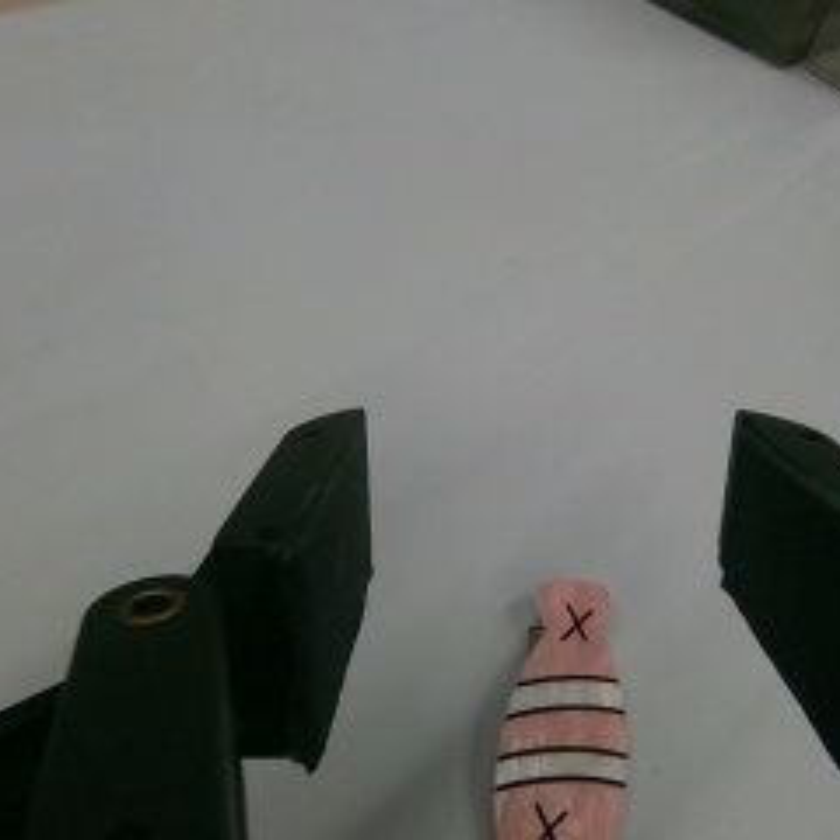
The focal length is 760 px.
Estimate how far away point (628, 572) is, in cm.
16.6
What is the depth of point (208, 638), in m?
0.063
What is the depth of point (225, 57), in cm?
27.9
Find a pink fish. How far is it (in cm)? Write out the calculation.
Pixel: (561, 743)
Edges: (509, 710), (621, 710)
Span in pixels = 621 - 509 = 112 px
True span ≈ 2.0 cm
Depth = focal length × true span / span in pixels = 760 × 2.0 / 112 = 13.6 cm
